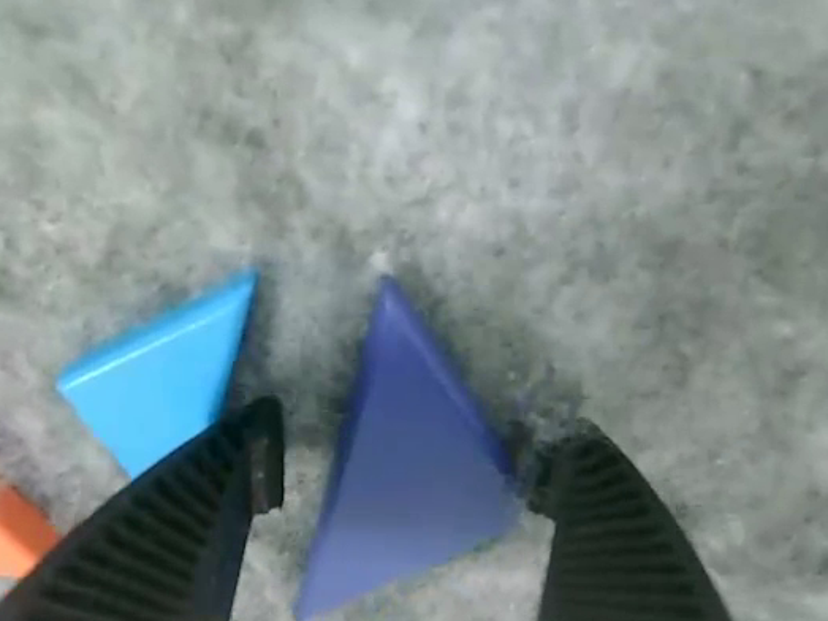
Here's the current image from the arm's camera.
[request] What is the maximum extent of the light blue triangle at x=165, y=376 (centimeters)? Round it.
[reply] Roughly 3 centimeters
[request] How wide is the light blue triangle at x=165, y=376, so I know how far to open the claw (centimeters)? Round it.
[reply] Roughly 2 centimeters
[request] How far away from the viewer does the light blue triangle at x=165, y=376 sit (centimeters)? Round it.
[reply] Roughly 10 centimeters
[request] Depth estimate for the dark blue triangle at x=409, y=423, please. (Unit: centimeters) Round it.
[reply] Roughly 11 centimeters
